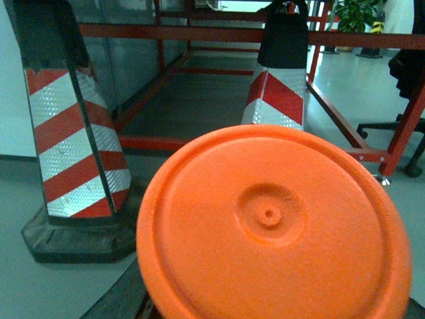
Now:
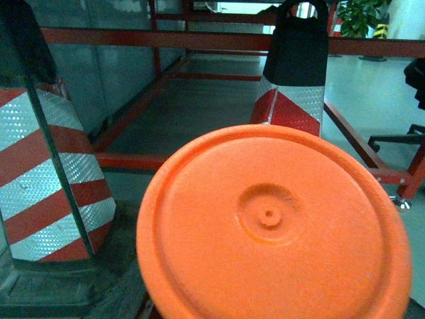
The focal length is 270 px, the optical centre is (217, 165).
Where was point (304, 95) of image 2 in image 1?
[289, 76]
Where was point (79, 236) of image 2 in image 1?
[104, 196]
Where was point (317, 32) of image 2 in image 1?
[299, 25]
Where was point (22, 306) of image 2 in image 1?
[59, 252]
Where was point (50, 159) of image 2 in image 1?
[84, 128]
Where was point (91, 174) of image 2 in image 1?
[113, 146]
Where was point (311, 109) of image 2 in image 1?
[295, 87]
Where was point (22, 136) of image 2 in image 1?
[63, 108]
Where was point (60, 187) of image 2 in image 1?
[91, 152]
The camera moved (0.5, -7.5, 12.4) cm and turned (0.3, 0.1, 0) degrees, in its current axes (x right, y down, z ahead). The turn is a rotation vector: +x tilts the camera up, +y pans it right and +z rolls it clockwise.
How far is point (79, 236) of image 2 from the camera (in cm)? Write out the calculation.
Match in image 1: (104, 196)
Lens distortion: small
Without the rotation = (104, 196) rotated by (-0.3, -0.1, 0) degrees = (103, 197)
Parallax in y = 197 − 236 = -39 px
Pixels from centre = 197 − 165 = 32 px
Depth = (focal length × move down − pixels from centre × move ahead) / parallax = (270 × (-7.5) − 32 × 12.4) / (-39) = (-2025 − 396.8) / (-39) = -2421.8 / (-39) = 62.1 cm
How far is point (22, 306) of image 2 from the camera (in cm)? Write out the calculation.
Match in image 1: (59, 252)
Lens distortion: small
Without the rotation = (59, 252) rotated by (-0.3, -0.1, 0) degrees = (58, 254)
Parallax in y = 254 − 306 = -52 px
Pixels from centre = 254 − 165 = 89 px
Depth = (focal length × move down − pixels from centre × move ahead) / parallax = (270 × (-7.5) − 89 × 12.4) / (-52) = (-2025 − 1103.6) / (-52) = -3128.6 / (-52) = 60.2 cm
